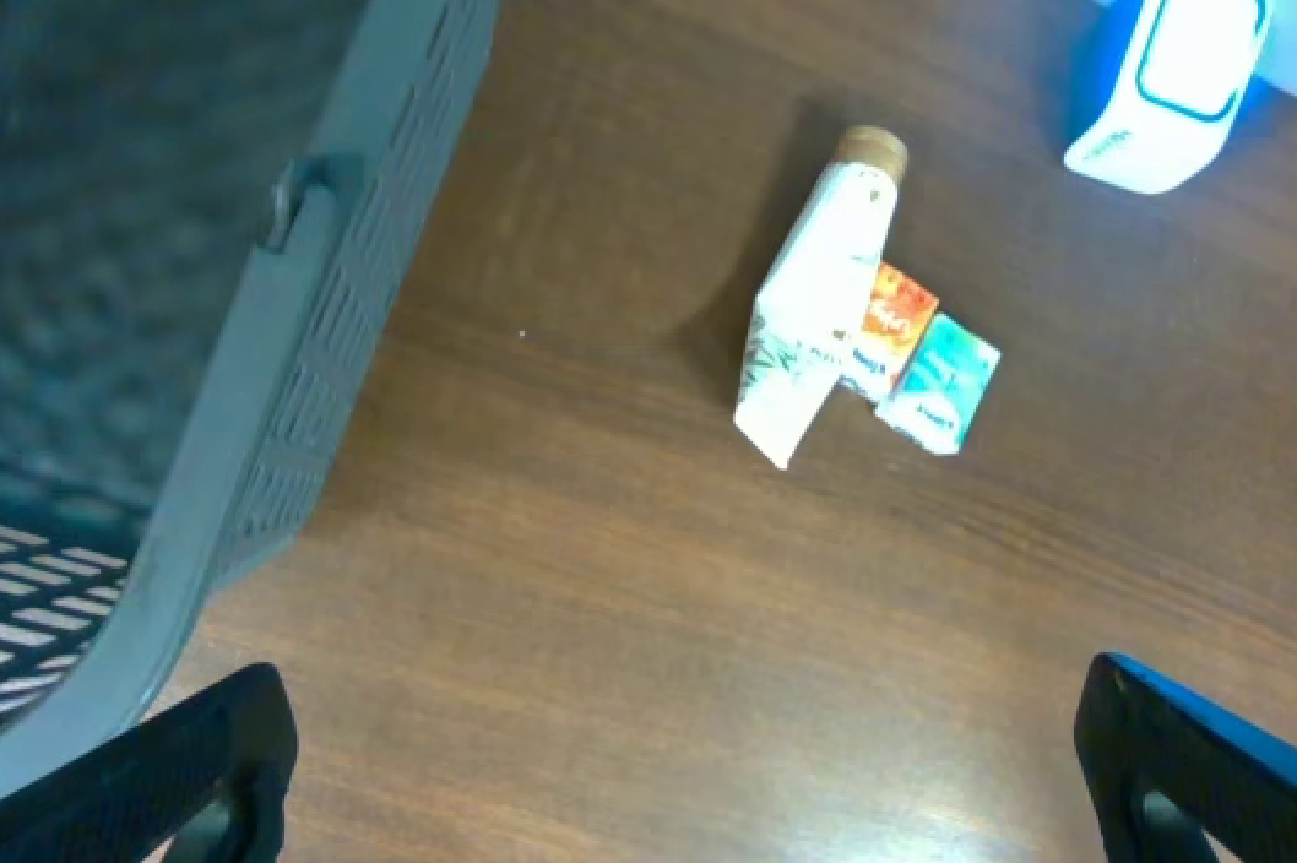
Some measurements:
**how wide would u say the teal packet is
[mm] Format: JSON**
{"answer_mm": 50}

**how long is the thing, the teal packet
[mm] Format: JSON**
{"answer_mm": 78}

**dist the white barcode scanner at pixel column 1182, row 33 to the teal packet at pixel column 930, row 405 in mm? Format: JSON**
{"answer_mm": 297}

